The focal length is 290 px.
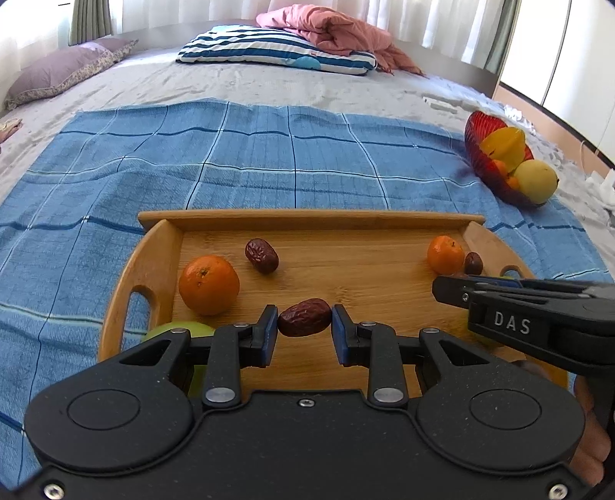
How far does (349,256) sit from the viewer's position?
0.829ft

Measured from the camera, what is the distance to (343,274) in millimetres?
238

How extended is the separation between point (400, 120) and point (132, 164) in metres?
0.481

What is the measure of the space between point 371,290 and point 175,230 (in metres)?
0.176

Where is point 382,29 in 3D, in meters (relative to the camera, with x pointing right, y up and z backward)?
(0.398, 1.112, -1.155)

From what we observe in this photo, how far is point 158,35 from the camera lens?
1.055 metres

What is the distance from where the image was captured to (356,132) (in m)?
0.463

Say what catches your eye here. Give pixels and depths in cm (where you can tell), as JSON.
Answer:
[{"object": "wrinkled red date", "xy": [303, 314], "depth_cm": 15.1}, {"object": "green apple", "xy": [198, 329]}, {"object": "wooden tray", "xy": [307, 220], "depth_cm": 26.1}]

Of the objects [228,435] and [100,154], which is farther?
[100,154]

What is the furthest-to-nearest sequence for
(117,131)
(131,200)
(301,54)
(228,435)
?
(301,54), (117,131), (131,200), (228,435)

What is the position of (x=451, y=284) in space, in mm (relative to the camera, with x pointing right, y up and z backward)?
(96, -28, -172)

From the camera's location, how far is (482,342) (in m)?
0.198

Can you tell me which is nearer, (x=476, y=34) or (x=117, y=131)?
(x=117, y=131)

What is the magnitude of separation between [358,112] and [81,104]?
708 millimetres

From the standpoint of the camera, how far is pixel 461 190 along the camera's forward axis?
0.386m

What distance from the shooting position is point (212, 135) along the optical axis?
1.255ft

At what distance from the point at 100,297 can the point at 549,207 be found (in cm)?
70.5

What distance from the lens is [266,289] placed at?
217 millimetres
